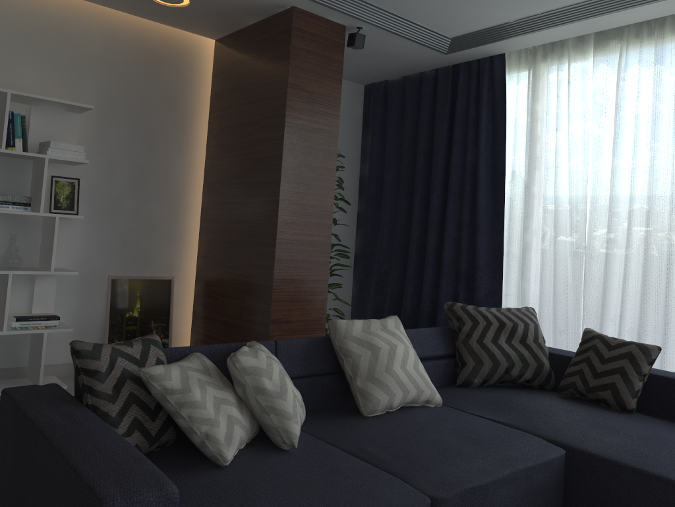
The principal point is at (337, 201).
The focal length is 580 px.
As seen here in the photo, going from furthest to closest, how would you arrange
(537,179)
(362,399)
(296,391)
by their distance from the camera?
(537,179)
(362,399)
(296,391)

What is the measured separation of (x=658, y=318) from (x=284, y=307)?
2.30 m

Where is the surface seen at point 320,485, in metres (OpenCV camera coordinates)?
(-0.05, 0.87, 1.78)

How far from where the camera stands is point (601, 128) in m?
3.89

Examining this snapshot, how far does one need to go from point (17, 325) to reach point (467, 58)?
12.0ft

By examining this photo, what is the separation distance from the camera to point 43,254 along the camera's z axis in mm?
3768

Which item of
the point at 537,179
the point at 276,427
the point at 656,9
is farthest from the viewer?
the point at 537,179

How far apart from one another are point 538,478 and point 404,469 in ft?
1.83

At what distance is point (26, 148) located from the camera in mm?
3613

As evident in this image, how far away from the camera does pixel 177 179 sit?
4.49 metres

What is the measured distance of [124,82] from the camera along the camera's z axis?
4.23m

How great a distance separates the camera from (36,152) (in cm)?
382

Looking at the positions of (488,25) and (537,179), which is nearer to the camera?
(488,25)

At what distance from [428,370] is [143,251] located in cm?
233

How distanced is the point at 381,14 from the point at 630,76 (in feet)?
5.49

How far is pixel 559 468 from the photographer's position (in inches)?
89.3

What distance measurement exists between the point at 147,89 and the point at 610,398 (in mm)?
3608

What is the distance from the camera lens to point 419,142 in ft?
16.3

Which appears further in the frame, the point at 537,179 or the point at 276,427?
the point at 537,179

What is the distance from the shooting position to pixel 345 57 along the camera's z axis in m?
4.79

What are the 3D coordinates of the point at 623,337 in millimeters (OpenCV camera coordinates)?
(1799, 856, 3666)

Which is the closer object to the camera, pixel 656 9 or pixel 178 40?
pixel 656 9

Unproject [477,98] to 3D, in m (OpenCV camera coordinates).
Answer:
(1.12, -0.82, 4.65)
